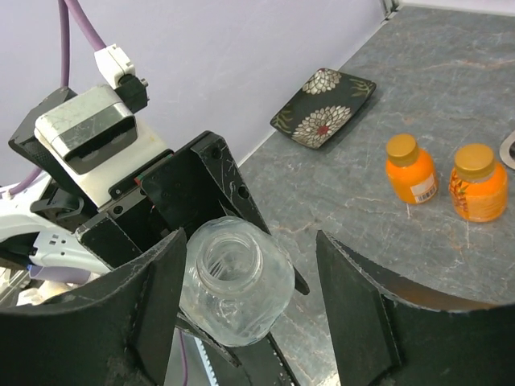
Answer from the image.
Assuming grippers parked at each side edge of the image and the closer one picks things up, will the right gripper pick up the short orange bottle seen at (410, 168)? yes
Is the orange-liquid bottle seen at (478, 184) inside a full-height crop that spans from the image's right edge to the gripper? yes
